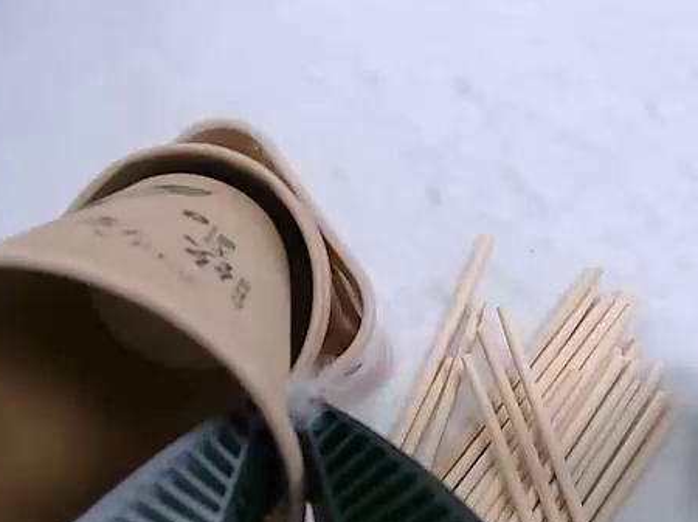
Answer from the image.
Operator: How far is the point at (143,144) from me, looking through this camera in meters?
Robot: 0.322 meters
Operator: What's the distance to the point at (642,225) from the camera position in meters?
Robot: 0.311 meters
Operator: Depth reading at the point at (393,118) in meters?
Robot: 0.319 meters
Operator: How far apart, point to point, are the point at (320,185) and the point at (419,423) in meters?
Robot: 0.113 meters
Operator: depth from camera for the point at (419,423)
Measure in meters.
Robot: 0.297 meters
Operator: How far does the camera sit from the point at (678,25) in meters?
Robot: 0.321 meters
Operator: What's the straight distance from the point at (472,460) over to the point at (642,225) in meters?
Robot: 0.124 meters
Operator: Estimate how far from the lens the point at (320,185) is. Measure in meters.
Robot: 0.317 meters
